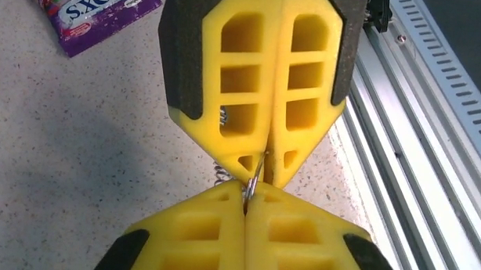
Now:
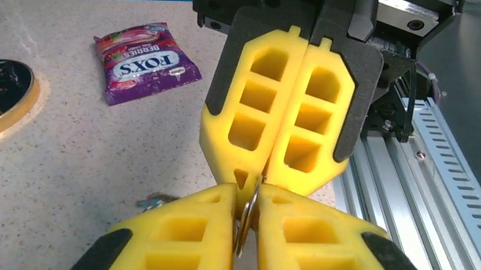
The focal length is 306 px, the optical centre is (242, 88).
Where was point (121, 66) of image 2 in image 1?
[67, 10]
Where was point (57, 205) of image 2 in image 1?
[54, 172]
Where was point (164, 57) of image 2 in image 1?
out of view
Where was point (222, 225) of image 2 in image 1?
on the gripper
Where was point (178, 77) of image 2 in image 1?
[135, 7]
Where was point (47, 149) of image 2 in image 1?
[19, 120]
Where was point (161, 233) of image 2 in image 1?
on the gripper
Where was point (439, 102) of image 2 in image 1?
out of view
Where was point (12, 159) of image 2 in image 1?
out of view
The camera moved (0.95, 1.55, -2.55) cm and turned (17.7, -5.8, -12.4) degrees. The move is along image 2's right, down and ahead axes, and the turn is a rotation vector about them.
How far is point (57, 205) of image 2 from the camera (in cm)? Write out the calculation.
In image 1: (54, 172)
Lens distortion: small
Without the rotation = (54, 172) rotated by (-17.7, 5.8, 12.4) degrees = (51, 232)
Disparity in y = 232 - 205 = 27 px
Pixels from centre = 232 - 88 = 144 px
Depth = (focal length × move down - pixels from centre × move ahead) / disparity = (306 × 1.55 - 144 × (-2.55)) / 27 = (474.3 - (-367.2)) / 27 = 841.5 / 27 = 31.2 cm
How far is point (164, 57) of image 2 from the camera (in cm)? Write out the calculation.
In image 1: out of view, so can't triangulate
Estimated depth ≈ 46.2 cm
